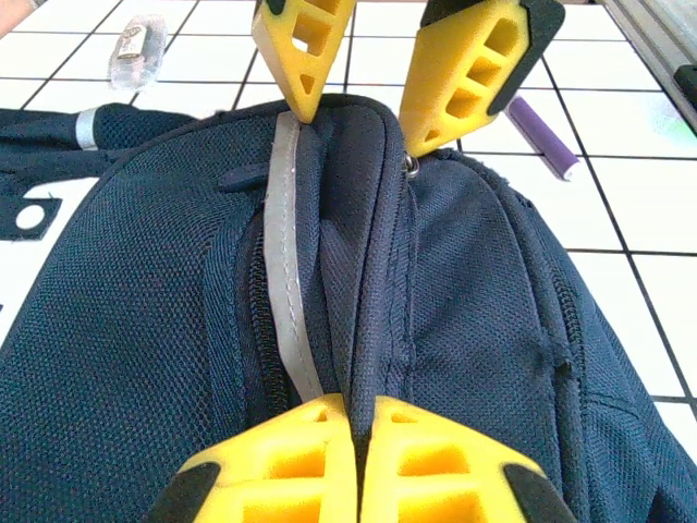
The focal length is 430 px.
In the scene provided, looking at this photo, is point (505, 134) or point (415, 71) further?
point (505, 134)

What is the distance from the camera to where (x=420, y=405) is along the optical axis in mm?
102

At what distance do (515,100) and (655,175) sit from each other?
12.6 centimetres

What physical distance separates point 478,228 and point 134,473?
123 mm

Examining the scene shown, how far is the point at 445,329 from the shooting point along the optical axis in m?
0.113

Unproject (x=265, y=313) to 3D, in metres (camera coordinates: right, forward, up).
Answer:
(-0.023, 0.122, -0.014)

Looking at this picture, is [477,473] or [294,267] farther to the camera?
[294,267]

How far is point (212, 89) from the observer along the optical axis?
16.31 inches

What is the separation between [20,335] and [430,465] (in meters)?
0.150

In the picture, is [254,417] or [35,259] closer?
[254,417]

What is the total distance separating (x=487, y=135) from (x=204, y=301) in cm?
30.6

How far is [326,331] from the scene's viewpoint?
105 mm

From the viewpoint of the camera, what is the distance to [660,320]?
0.252 m

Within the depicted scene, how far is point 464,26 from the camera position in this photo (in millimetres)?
146

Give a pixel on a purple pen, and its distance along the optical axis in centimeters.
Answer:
(541,136), 34.6 centimeters

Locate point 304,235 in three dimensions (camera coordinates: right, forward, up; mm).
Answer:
(-11, 116, 8)

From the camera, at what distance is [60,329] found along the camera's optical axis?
14.7cm

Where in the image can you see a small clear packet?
(138, 50)

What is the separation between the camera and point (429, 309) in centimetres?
11.7
